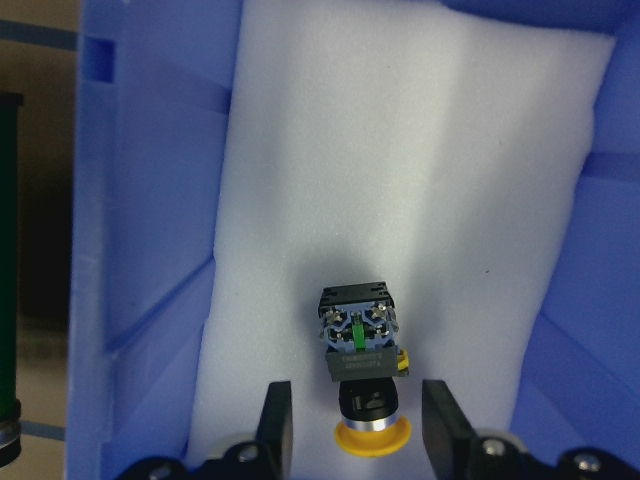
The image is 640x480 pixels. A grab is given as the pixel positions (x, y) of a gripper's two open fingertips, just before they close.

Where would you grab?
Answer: [[302, 329], [415, 314]]

